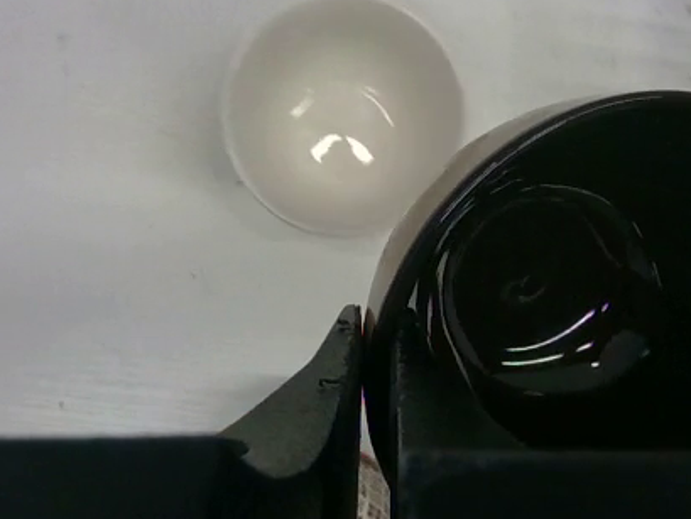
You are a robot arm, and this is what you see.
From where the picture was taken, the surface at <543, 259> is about 0.19 meters away.
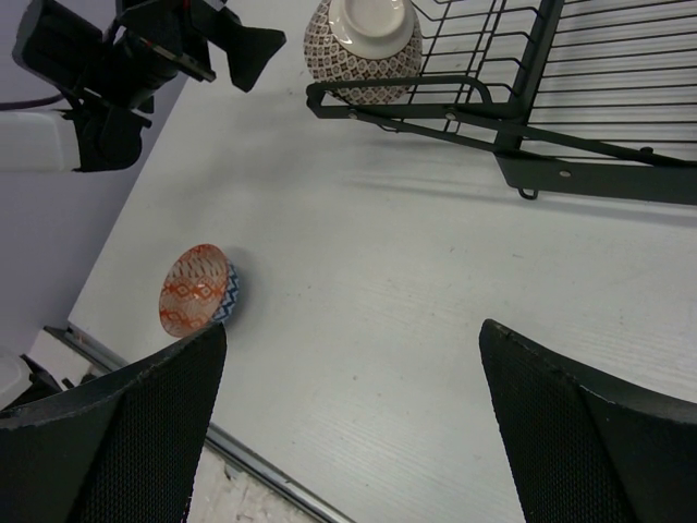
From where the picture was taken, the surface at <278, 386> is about 0.47 meters away.
